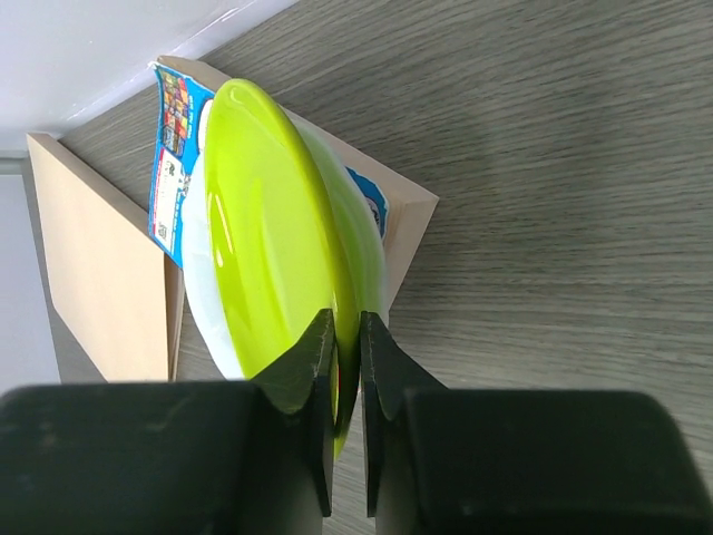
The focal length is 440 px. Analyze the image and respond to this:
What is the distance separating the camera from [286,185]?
0.166 m

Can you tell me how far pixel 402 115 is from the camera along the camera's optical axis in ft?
0.639

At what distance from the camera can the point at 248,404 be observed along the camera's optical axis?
0.128 feet

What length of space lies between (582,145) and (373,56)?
0.101m

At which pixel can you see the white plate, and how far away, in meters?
(203, 293), 0.241 meters

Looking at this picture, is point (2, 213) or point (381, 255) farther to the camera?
point (2, 213)

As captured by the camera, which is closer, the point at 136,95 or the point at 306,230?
the point at 306,230

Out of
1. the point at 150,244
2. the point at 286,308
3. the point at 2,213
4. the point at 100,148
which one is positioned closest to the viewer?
the point at 286,308

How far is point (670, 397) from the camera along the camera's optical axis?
5.76 inches

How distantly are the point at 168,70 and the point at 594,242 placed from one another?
0.238m

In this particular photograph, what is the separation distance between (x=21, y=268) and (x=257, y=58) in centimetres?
56.0

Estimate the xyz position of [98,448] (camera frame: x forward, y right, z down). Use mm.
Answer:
(31, -19, 13)

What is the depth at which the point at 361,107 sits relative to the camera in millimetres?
209

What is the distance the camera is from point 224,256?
0.212 m

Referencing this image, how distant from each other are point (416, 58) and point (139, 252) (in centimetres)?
26.6

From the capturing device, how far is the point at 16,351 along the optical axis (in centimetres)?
60.4

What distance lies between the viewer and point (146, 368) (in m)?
0.402

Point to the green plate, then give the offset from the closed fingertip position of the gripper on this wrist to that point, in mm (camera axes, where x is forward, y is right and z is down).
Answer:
[267,222], offset (33, -35, -37)

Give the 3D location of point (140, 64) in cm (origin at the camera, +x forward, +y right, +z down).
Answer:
(31.7, -15.9, -14.9)
